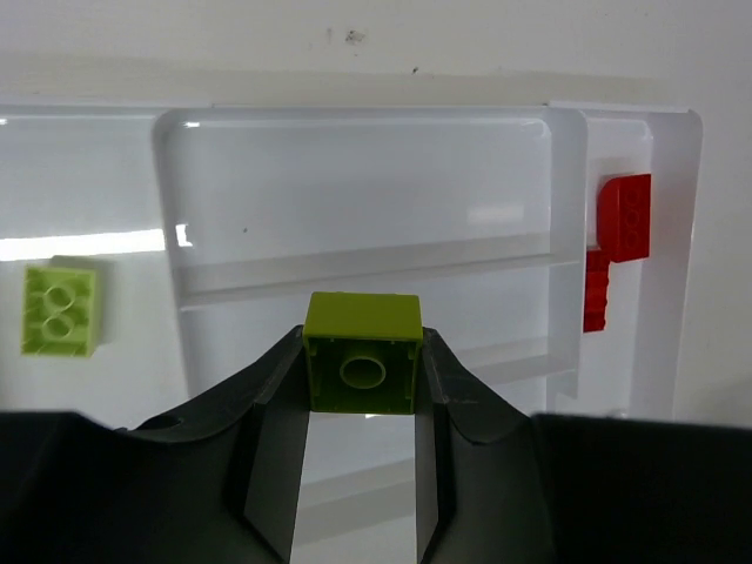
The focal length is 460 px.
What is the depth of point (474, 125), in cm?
31.0
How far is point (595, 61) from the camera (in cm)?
33.4
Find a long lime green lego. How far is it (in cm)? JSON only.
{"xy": [361, 337], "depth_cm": 12.2}
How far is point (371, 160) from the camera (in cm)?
29.3
